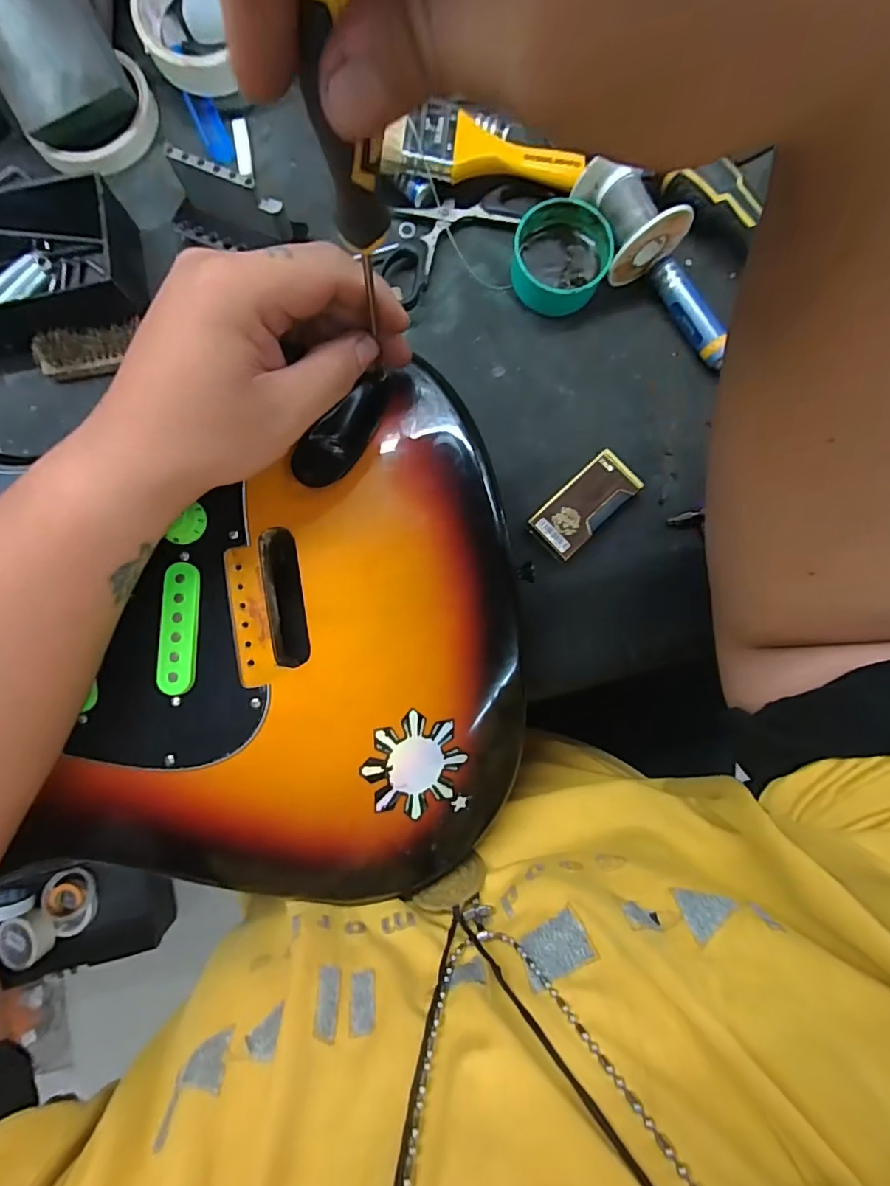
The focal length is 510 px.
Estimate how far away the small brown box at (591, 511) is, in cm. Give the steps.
Endpoints: (545, 544), (626, 465)
Real size ≈ 7.1 cm
Size in the image = √((626 − 545)² + (544 − 465)²) = 113 px
Depth = focal length × real size / size in the image = 510 × 7.1 / 113 = 32.0 cm
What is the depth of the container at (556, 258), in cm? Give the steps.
Endpoints: (561, 197), (561, 318)
Real size ≈ 7.8 cm
Size in the image = 318 − 197 = 121 px
Depth = focal length × real size / size in the image = 510 × 7.8 / 121 = 32.9 cm
